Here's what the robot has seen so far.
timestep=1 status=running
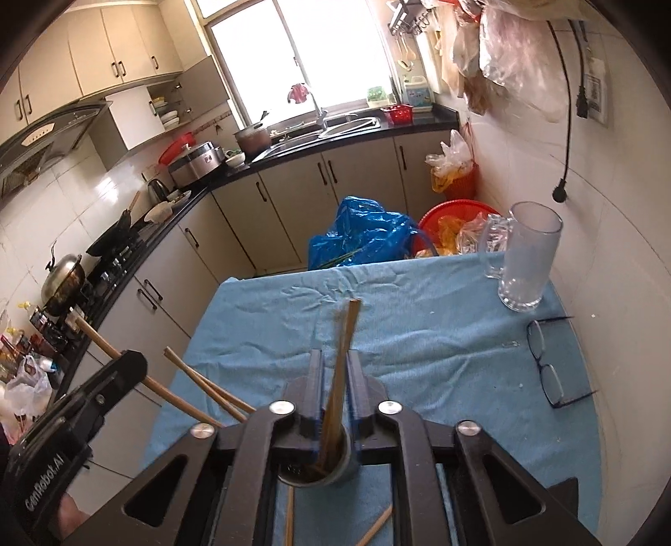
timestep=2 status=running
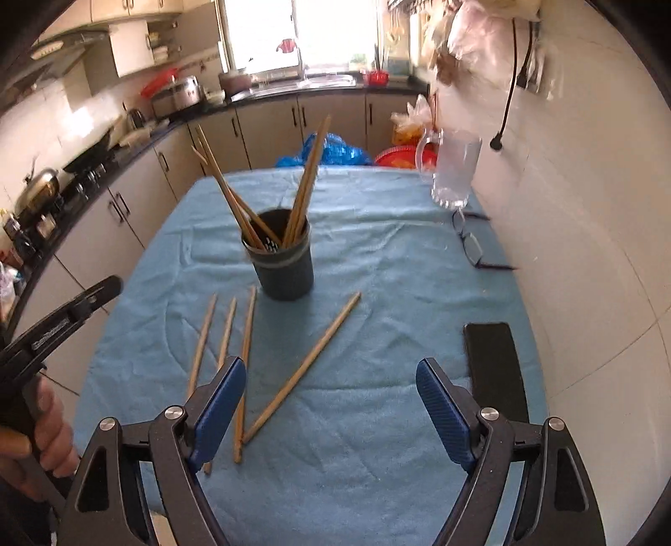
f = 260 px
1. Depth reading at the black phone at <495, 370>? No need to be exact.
About 26 cm
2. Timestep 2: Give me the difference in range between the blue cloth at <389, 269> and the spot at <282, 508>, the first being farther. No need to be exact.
About 18 cm
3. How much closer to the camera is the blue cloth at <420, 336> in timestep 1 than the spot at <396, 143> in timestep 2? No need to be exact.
72 cm
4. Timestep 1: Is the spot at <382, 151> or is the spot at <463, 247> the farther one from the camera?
The spot at <382, 151>
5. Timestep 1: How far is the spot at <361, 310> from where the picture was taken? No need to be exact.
About 42 cm
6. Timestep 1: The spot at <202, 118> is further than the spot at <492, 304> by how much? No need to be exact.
About 111 cm
